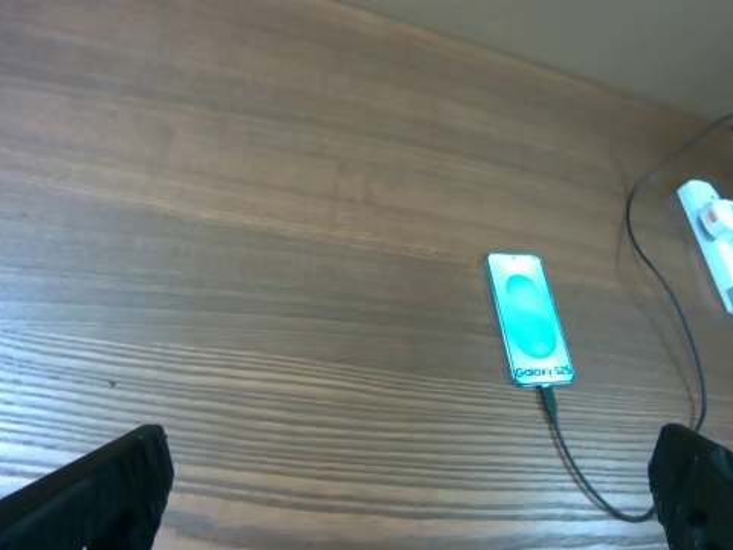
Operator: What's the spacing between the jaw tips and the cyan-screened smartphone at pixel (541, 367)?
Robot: It measures 414 mm.
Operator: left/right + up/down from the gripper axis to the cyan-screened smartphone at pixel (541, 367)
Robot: Move 124 mm to the right and 222 mm down.
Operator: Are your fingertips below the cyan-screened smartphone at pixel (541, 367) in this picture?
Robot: Yes.
